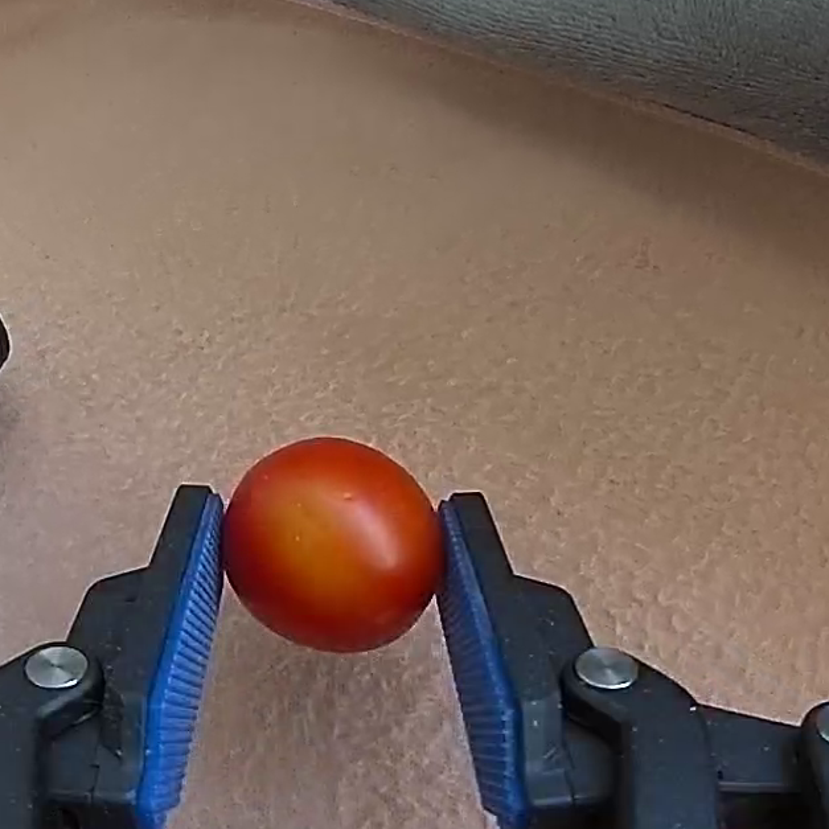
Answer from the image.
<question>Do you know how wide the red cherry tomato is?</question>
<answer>~3.2 cm</answer>
